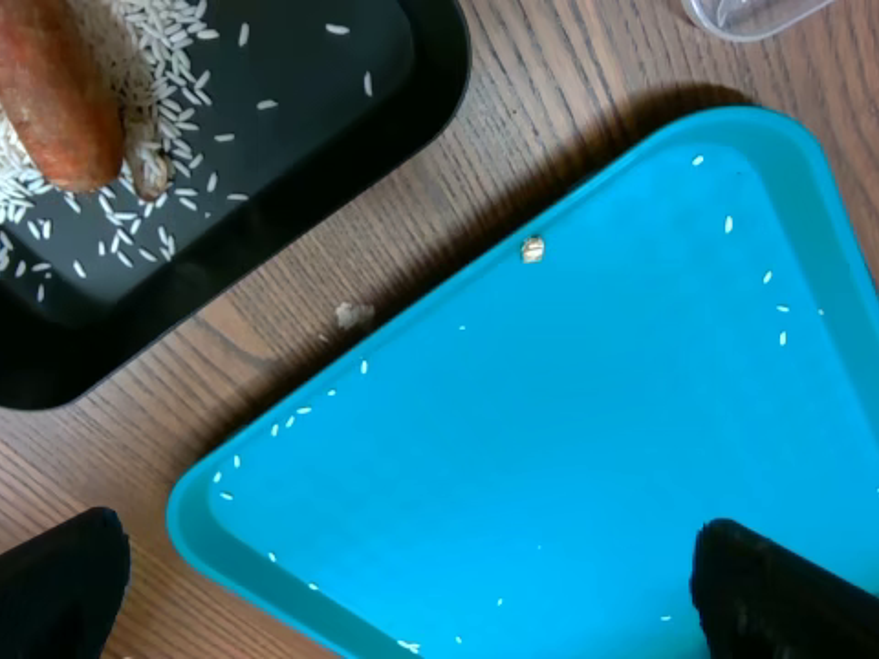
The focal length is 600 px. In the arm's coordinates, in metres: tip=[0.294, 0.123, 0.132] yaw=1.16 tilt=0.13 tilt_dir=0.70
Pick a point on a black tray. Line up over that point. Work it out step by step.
Black tray: at (21, 350)
Going straight down, the gripper lands at: (364, 233)
Gap right in the picture: about -0.121 m
Gap up in the picture: about -0.032 m
Picture right, in the arm's axes = (cos(yaw), sin(yaw)) = (cos(1.16), sin(1.16)) = (0.399, 0.917)
Picture up, in the arm's axes = (-sin(yaw), cos(yaw)) = (-0.917, 0.399)
Move = gap right * picture right + gap up * picture up = -0.121 * (0.399, 0.917) + (-0.032) * (-0.917, 0.399) = (-0.019, -0.124) m
Target = tip + move = (0.294, 0.123) + (-0.019, -0.124) = (0.275, -0.001) m
Distance to move = sqrt((-0.019)^2 + (-0.124)^2) = 0.125 m
Lined up to begin with (within 0.02 m)? 0.125 >= 0.02, so no
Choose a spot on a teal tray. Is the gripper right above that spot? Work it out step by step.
Teal tray: at (627, 390)
Going straight down, the gripper lands at: (364, 233)
Gap right in the picture: about 0.114 m
Gap up in the picture: about -0.076 m
Picture right, in the arm's axes = (cos(yaw), sin(yaw)) = (cos(1.16), sin(1.16)) = (0.399, 0.917)
Picture up, in the arm's axes = (-sin(yaw), cos(yaw)) = (-0.917, 0.399)
Move = gap right * picture right + gap up * picture up = 0.114 * (0.399, 0.917) + (-0.076) * (-0.917, 0.399) = (0.115, 0.074) m
Target = tip + move = (0.294, 0.123) + (0.115, 0.074) = (0.409, 0.197) m
Distance to move = sqrt(0.115^2 + 0.074^2) = 0.137 m
Lined up (within 0.02 m)? 0.137 >= 0.02, so no
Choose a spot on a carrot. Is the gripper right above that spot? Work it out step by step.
Carrot: at (30, 46)
Going straight down, the gripper lands at: (364, 233)
Gap right in the picture: about -0.084 m
Gap up in the picture: about 0.065 m
Picture right, in the arm's axes = (cos(yaw), sin(yaw)) = (cos(1.16), sin(1.16)) = (0.399, 0.917)
Picture up, in the arm's axes = (-sin(yaw), cos(yaw)) = (-0.917, 0.399)
Move = gap right * picture right + gap up * picture up = -0.084 * (0.399, 0.917) + 0.065 * (-0.917, 0.399) = (-0.093, -0.051) m
Target = tip + move = (0.294, 0.123) + (-0.093, -0.051) = (0.201, 0.072) m
Distance to move = sqrt((-0.093)^2 + (-0.051)^2) = 0.106 m
Lined up (within 0.02 m)? 0.106 >= 0.02, so no
